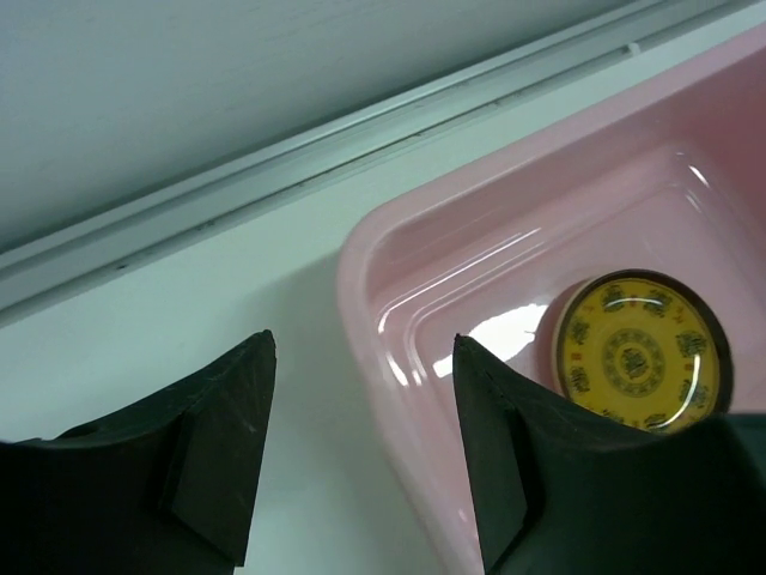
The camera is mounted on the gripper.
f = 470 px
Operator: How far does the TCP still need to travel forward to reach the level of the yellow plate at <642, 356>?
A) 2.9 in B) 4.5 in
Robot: B
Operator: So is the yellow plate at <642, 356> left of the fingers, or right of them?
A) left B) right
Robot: B
